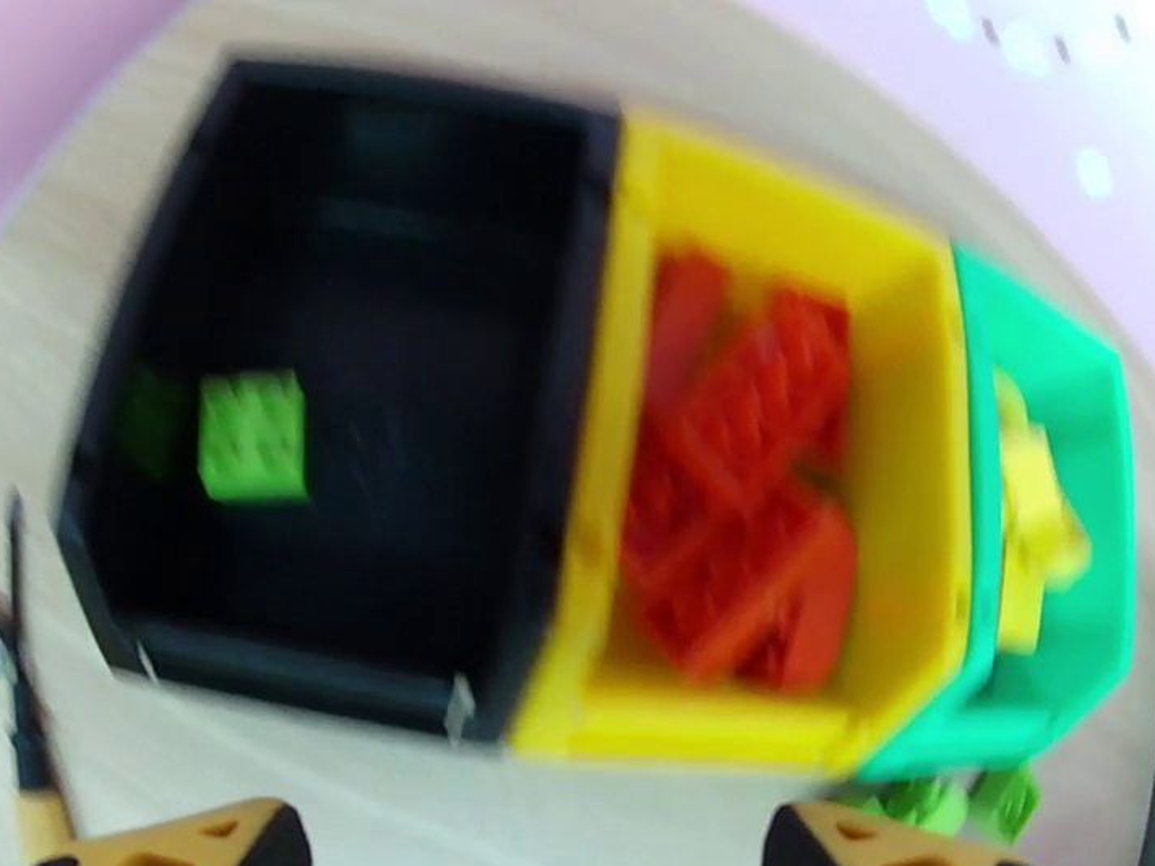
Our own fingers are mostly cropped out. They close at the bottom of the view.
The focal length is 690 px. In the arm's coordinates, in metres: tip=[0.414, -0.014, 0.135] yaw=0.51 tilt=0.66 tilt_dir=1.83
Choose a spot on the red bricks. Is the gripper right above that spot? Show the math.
Red bricks: at (753, 487)
Spot straight below the gripper: (476, 737)
Error right in the image ≈ 0.079 m
Error up in the image ≈ 0.069 m
Image right, in the arm's axes = (cos(yaw), sin(yaw)) = (cos(0.51), sin(0.51)) = (0.873, 0.488)
Image up, in the arm's axes = (-sin(yaw), cos(yaw)) = (-0.488, 0.873)
Move = error right × image right + error up × image up = 0.079 × (0.873, 0.488) + 0.069 × (-0.488, 0.873) = (0.035, 0.099) m
Goal = tip + move = (0.414, -0.014) + (0.035, 0.099) = (0.449, 0.085) m
Distance to move = √(0.035² + 0.099²) = 0.105 m
Lined up (within 0.02 m)? 0.105 ≥ 0.02, so no
